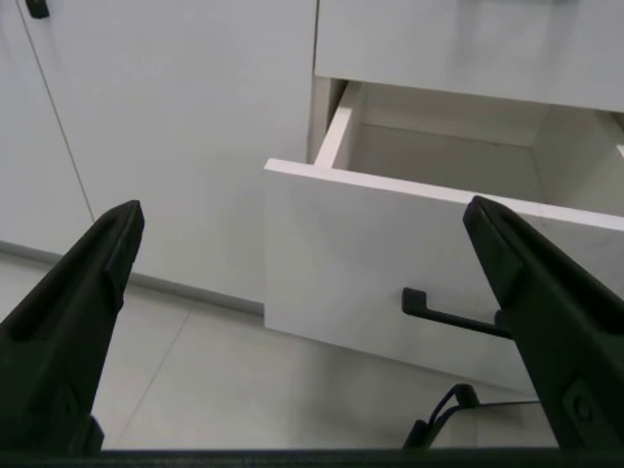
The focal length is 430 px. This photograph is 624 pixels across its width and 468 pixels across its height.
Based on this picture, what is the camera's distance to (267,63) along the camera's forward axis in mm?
496

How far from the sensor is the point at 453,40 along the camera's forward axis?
1.468 ft

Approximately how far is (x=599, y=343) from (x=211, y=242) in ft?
2.119

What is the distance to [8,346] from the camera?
0.072 m

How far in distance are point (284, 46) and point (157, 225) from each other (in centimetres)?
36.5

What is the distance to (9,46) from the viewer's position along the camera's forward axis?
543 millimetres

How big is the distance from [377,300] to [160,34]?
39.8cm

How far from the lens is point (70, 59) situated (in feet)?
1.764

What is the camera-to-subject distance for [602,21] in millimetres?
417

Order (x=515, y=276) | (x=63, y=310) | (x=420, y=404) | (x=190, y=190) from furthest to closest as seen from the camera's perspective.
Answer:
(x=420, y=404) > (x=190, y=190) > (x=515, y=276) > (x=63, y=310)

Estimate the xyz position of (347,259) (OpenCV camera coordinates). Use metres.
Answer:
(0.031, 0.023, 0.385)

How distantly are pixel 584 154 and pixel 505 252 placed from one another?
53.7 centimetres

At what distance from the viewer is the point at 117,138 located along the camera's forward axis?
60.0 centimetres

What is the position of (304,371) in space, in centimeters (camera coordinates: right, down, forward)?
(-1.5, 24.9, 76.8)

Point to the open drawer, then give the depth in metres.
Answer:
[447,247], 0.352 metres

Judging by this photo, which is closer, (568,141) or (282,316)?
(282,316)

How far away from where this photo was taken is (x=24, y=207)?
2.401 ft

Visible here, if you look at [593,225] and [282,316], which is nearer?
[593,225]
